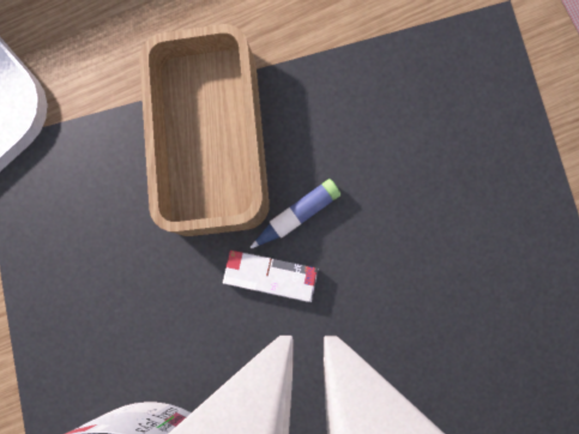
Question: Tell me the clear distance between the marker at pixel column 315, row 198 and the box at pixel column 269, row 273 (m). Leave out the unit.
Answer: 0.005

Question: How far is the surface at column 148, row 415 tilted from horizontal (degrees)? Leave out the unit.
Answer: 89

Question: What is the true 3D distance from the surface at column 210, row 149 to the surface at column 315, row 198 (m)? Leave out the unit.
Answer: 0.104

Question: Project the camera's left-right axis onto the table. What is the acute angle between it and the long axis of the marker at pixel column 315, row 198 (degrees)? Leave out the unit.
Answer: 35

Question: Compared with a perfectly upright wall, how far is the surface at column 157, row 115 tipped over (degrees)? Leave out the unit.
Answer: 1

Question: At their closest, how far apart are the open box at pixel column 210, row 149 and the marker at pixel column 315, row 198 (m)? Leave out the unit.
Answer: 0.007

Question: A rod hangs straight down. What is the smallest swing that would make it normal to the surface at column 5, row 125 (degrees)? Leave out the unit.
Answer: 0

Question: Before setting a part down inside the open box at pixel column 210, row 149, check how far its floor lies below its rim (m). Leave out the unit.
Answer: 0.030

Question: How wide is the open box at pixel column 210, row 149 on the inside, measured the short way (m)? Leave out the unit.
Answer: 0.077

